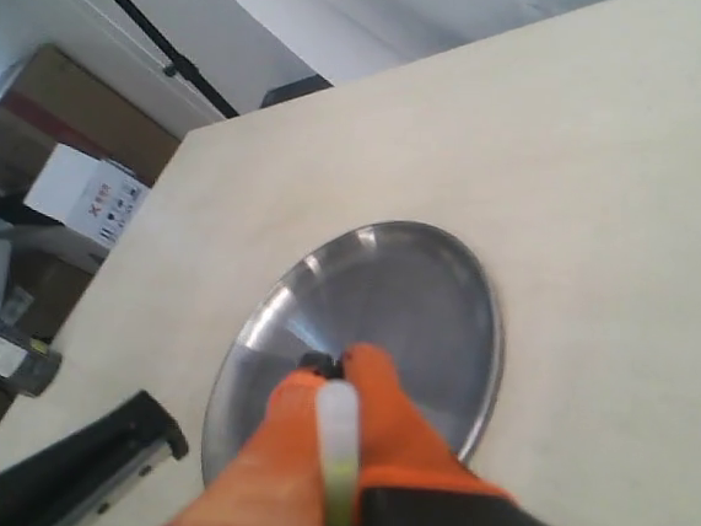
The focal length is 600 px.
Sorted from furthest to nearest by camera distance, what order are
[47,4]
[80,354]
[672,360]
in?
[47,4], [80,354], [672,360]

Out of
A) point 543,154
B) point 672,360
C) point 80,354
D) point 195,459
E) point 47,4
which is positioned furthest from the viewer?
point 47,4

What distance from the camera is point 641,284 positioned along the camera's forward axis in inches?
12.93

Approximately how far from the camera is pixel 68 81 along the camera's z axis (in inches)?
74.24

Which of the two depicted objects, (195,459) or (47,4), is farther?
(47,4)

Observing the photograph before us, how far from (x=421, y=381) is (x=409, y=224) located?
12.3 centimetres

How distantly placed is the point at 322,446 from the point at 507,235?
34.2 cm

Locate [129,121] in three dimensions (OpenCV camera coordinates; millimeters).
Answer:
(-743, -477, 2006)

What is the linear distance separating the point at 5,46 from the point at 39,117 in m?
0.41

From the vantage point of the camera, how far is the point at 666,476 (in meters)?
0.28

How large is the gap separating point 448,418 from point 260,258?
1.048 feet

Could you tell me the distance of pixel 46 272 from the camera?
8.339 ft

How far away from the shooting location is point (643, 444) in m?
0.29

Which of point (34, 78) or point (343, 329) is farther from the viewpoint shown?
point (34, 78)

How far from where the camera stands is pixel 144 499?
0.53 metres

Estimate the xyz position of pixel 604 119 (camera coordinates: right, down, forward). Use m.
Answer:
(0.166, -0.094, 0.399)

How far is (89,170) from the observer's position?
6.030 feet

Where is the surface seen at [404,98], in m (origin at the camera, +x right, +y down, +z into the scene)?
(0.053, -0.160, 0.586)

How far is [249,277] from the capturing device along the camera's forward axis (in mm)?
621

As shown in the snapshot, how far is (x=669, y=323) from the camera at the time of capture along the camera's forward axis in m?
0.31

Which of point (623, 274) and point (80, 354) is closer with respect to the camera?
point (623, 274)

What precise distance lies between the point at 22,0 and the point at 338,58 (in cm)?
135.5

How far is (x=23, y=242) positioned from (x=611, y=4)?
2392 mm
